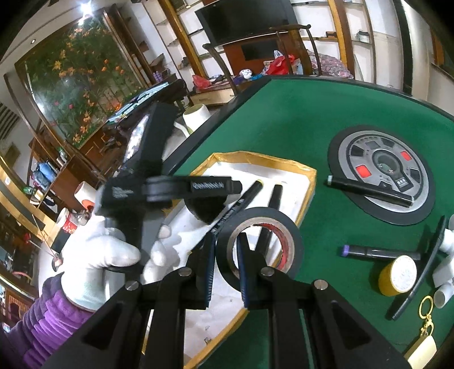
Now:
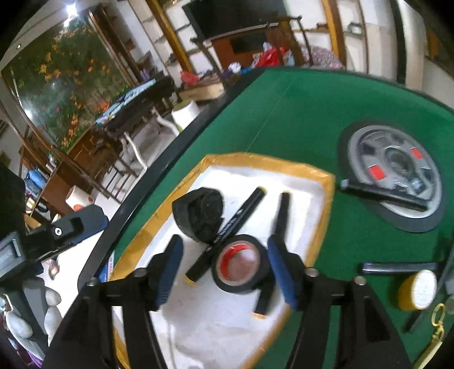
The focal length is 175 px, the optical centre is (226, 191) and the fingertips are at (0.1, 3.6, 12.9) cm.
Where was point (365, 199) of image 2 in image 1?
[349, 193]
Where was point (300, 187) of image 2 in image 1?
[289, 180]
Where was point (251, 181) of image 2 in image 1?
[250, 175]
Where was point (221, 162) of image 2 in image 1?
[225, 159]
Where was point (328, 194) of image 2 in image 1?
[310, 185]
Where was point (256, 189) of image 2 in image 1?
[255, 182]
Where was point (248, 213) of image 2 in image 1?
[248, 202]
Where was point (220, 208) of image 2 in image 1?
[223, 197]
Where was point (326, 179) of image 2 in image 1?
[310, 173]
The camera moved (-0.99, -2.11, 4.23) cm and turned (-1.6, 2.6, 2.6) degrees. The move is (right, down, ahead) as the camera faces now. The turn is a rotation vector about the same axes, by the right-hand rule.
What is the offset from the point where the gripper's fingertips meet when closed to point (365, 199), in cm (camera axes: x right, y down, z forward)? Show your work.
Same point in image 1: (349, 193)
Lens distortion: too large to triangulate
Depth: about 17.0 cm
Right of the camera: about 17.8 cm
Down from the camera: about 1.1 cm
From the fingertips = (right, down, depth) - fingertips = (17.8, 1.1, 17.0) - (0.1, 3.6, 12.9) = (17.7, -2.5, 4.1) cm
Between the fingers? no
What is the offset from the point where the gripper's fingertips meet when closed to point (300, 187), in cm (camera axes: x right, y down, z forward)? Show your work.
Same point in image 1: (289, 180)
Lens distortion: too large to triangulate
Depth: about 19.7 cm
Right of the camera: about 9.0 cm
Down from the camera: about -0.4 cm
From the fingertips = (right, down, depth) - fingertips = (9.0, -0.4, 19.7) - (0.1, 3.6, 12.9) = (8.9, -4.0, 6.8) cm
Between the fingers? no
